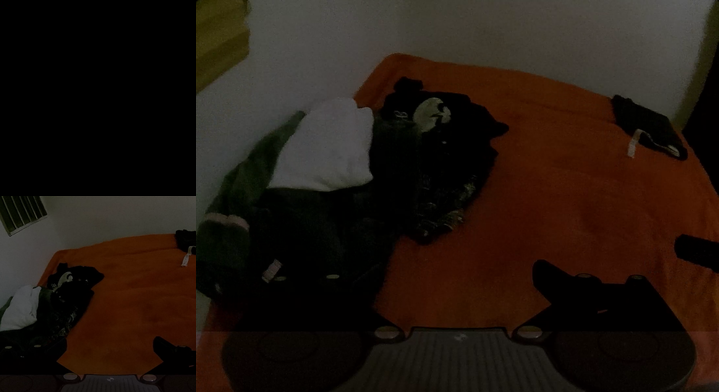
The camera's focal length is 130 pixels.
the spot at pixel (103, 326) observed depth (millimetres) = 444
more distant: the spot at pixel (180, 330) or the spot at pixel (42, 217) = spot at pixel (42, 217)
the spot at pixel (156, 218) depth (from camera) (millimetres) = 928
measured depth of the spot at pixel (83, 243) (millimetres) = 1224
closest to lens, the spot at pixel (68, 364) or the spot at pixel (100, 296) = spot at pixel (68, 364)
